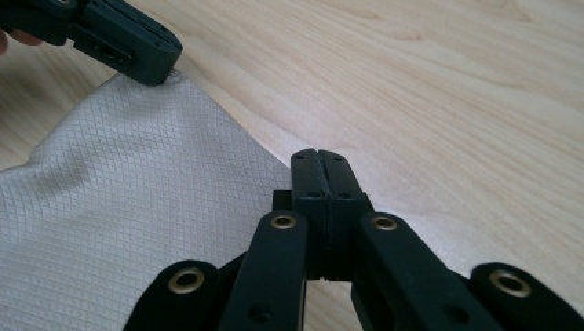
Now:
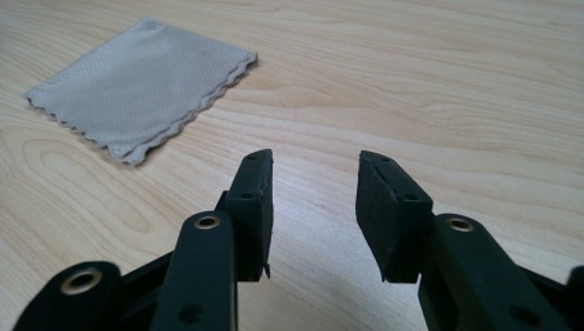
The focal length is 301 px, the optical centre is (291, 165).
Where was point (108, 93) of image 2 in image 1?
[167, 157]
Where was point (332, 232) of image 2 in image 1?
out of view
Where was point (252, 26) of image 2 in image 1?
[382, 65]
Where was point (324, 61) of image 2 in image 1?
[501, 170]
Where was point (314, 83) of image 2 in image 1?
[489, 219]
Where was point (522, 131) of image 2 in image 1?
out of view
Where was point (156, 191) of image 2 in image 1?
out of view
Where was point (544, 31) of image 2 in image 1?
out of view
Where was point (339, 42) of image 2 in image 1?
[524, 132]
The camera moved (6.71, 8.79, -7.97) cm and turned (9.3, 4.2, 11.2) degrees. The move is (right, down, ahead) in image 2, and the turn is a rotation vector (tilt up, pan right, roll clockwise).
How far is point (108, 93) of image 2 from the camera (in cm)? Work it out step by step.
Match in image 1: (167, 157)
Lens distortion: small
With the camera's turn undone = (167, 157) rotated by (-9.3, -4.2, -11.2) degrees = (144, 234)
Shift in y = 234 − 93 = 141 px
Pixels from centre = 234 − 165 = 69 px
Depth = (focal length × move down − pixels from centre × move ahead) ÷ shift = (301 × 8.79 − 69 × (-7.97)) ÷ 141 = (2645.79 − (-549.93)) ÷ 141 = 3195.72 ÷ 141 = 22.7 cm
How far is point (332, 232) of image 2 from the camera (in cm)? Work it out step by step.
Match in image 1: out of view, so can't triangulate
Depth by eye ≈ 14.5 cm
